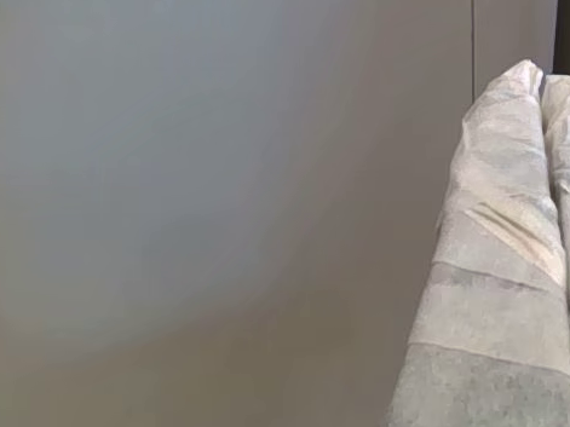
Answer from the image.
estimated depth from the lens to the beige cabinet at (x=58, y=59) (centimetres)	35.9
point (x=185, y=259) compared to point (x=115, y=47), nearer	point (x=115, y=47)
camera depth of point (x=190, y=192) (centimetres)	43.9
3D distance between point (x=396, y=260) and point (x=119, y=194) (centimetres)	22.3
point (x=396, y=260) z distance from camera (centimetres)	56.8
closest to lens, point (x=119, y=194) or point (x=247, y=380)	point (x=119, y=194)
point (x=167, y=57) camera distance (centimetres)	37.8
